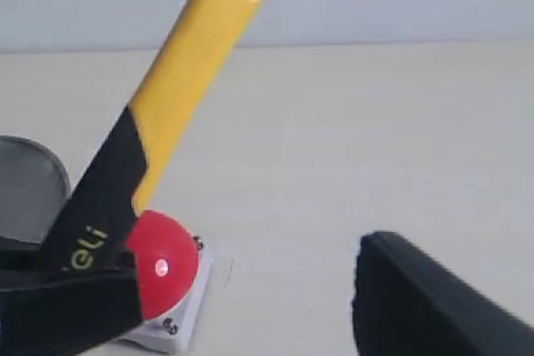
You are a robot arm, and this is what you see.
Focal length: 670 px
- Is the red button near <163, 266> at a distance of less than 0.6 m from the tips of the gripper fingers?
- Yes.
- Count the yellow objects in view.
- There is one yellow object in view.
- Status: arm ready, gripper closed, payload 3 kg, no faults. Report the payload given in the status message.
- The payload is 3 kg.
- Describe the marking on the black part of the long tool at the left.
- Light lettering, with "eli" visible
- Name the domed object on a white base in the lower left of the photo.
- A red push button
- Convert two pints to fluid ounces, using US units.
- 32 fluid ounces
